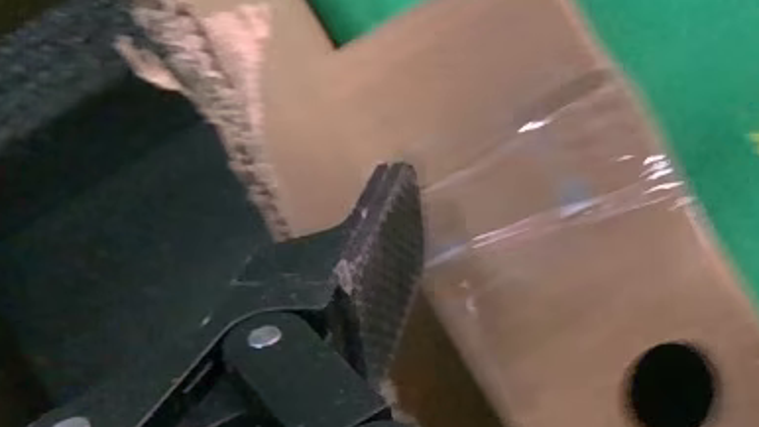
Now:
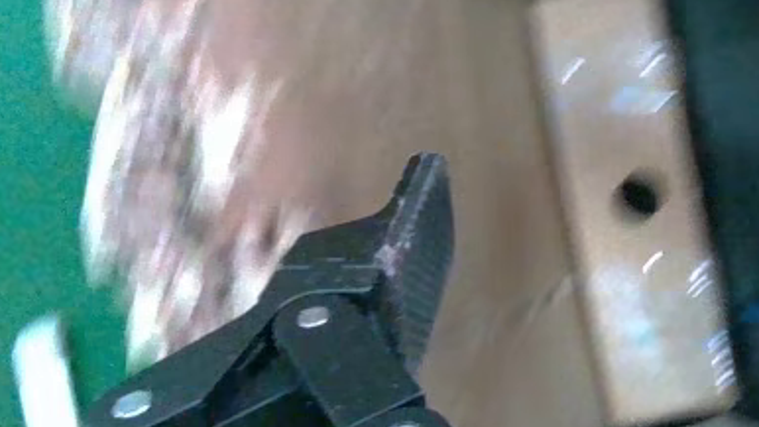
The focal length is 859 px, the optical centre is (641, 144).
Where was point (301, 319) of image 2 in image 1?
on the gripper
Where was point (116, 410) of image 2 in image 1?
on the gripper
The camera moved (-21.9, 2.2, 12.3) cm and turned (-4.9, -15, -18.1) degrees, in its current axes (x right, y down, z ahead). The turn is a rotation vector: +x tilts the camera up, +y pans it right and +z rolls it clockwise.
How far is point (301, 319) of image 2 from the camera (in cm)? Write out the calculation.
In image 1: it moves with the camera, so can't triangulate
Depth ≈ 11.0 cm
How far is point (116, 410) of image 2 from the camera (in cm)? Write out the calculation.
In image 1: it moves with the camera, so can't triangulate
Depth ≈ 9.7 cm
